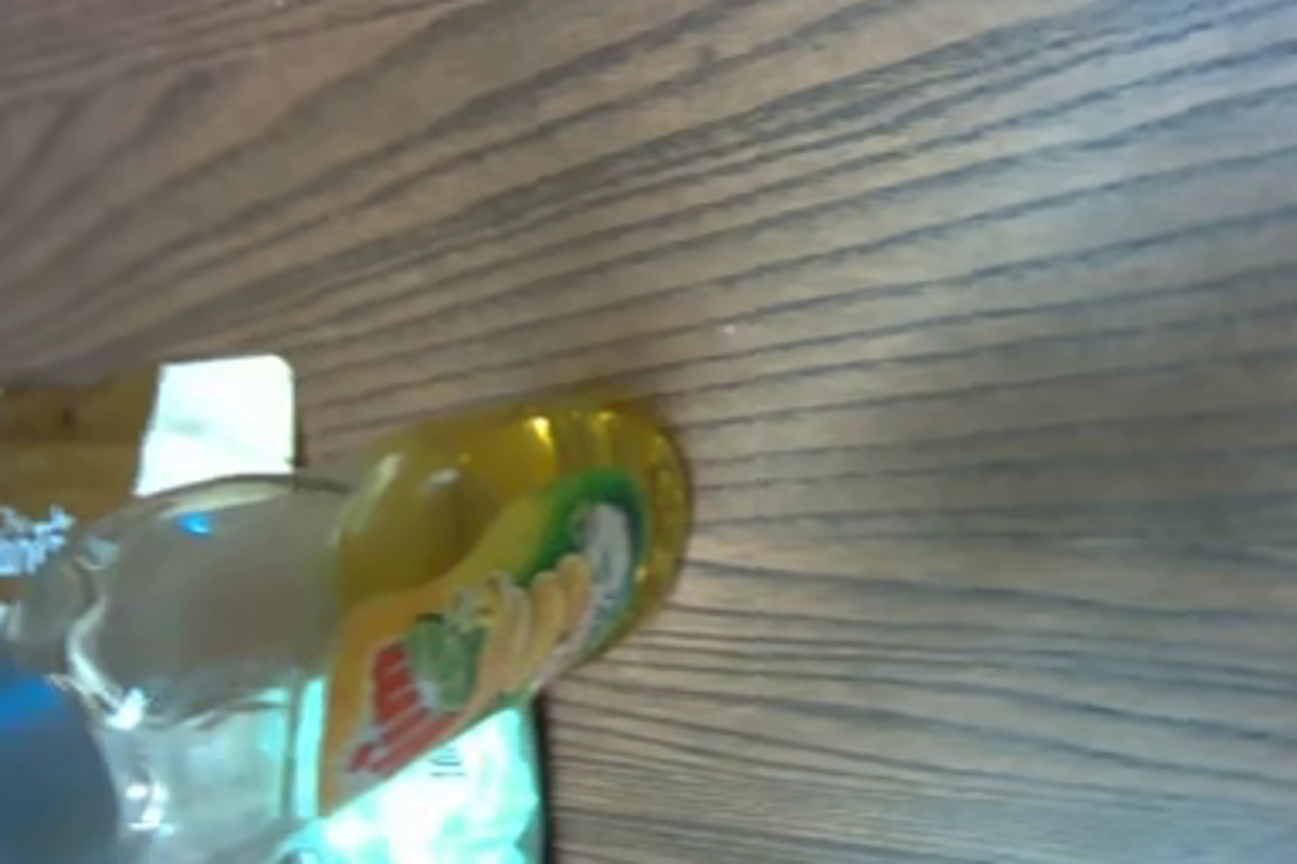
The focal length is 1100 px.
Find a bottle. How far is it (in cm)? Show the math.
Pixel: (286, 625)
Edges: (115, 513), (306, 822)
Apparent span = √((306 - 115)² + (822 - 513)²) = 363 px
Real span ≈ 5.0 cm
Depth = focal length × real span / apparent span = 1100 × 5.0 / 363 = 15.2 cm
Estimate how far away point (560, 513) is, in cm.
20.4
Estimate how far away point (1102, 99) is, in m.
0.194
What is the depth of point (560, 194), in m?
0.242
